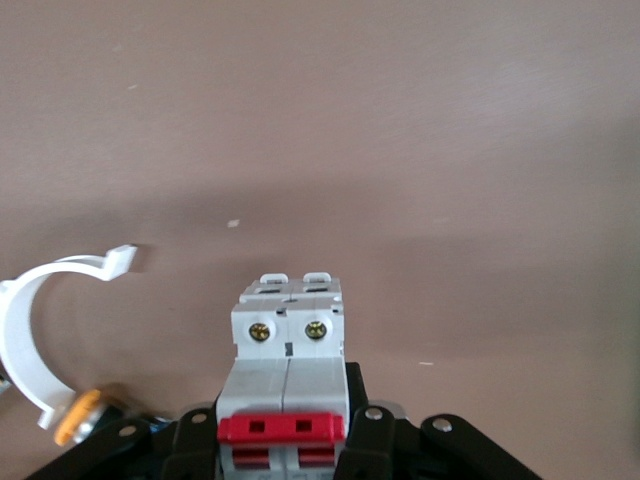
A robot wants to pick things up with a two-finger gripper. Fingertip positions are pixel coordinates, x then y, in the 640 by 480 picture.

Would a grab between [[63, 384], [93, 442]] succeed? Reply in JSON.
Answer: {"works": true}

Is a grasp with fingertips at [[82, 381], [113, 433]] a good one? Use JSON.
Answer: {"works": true}

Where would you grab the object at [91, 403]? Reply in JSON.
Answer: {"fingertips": [[74, 449], [103, 379]]}

